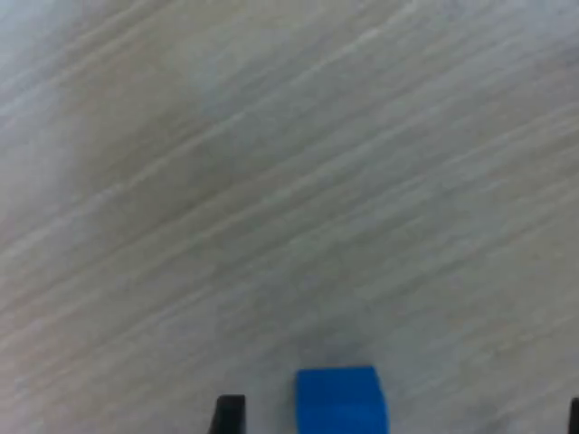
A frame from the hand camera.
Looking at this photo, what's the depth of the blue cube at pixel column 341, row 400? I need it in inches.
About 6 inches
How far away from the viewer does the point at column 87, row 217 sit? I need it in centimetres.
About 17 centimetres
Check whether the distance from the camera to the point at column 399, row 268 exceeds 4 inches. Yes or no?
Yes
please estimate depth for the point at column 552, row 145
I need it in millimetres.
About 166 millimetres
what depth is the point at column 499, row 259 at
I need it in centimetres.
About 17 centimetres
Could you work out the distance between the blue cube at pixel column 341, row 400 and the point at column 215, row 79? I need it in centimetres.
About 10 centimetres
